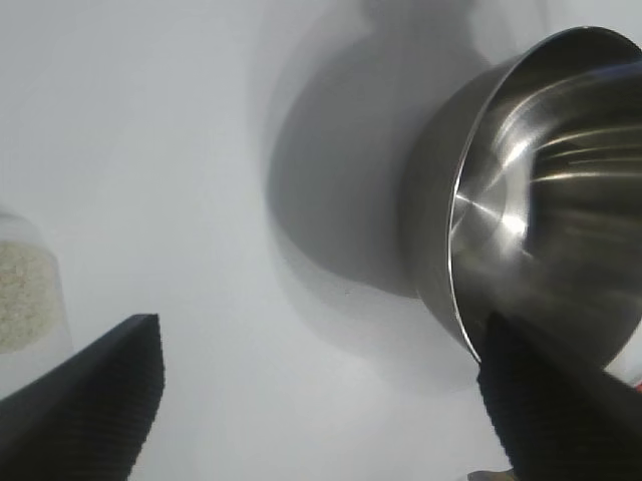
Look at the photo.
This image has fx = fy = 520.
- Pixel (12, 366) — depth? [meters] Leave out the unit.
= 0.248
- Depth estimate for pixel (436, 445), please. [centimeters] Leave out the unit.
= 40.8
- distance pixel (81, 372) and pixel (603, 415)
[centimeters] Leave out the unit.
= 8.5
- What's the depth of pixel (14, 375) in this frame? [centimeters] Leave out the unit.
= 24.9
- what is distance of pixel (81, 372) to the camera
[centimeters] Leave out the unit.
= 9.1
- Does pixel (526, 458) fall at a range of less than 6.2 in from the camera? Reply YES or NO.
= YES
